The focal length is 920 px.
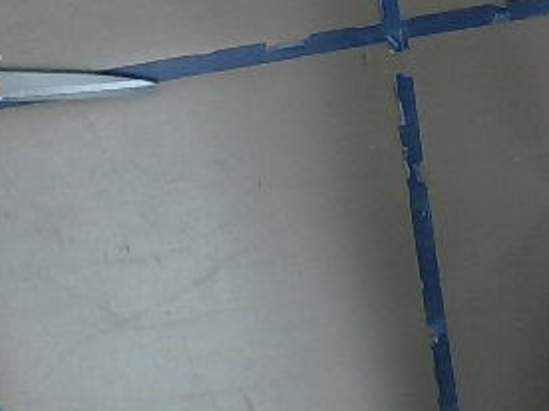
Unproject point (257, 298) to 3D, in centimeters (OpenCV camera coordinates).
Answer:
(-0.9, 4.9, 48.1)

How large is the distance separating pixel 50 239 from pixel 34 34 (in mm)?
104

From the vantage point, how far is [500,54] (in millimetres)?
455

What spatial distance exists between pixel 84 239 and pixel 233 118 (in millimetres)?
100

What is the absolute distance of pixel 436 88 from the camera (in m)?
0.46

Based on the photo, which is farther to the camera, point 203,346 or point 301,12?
point 203,346

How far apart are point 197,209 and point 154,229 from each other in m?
0.03

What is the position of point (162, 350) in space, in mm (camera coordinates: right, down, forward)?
(-60, 77, 487)

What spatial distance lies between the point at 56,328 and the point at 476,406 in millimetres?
227

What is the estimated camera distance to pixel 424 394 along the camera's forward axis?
19.40 inches

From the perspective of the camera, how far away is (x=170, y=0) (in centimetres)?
44.8

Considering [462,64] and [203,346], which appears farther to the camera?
[203,346]

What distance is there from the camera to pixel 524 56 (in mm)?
455

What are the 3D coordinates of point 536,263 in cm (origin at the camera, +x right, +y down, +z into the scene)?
(13.5, 3.0, 47.8)

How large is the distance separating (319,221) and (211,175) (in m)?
0.06

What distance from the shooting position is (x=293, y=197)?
1.540ft

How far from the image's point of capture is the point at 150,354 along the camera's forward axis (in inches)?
19.18

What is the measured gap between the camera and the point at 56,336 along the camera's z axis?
0.48 meters

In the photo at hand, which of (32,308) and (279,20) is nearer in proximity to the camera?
(279,20)

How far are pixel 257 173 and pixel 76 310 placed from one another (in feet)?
0.39

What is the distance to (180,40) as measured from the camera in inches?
17.80
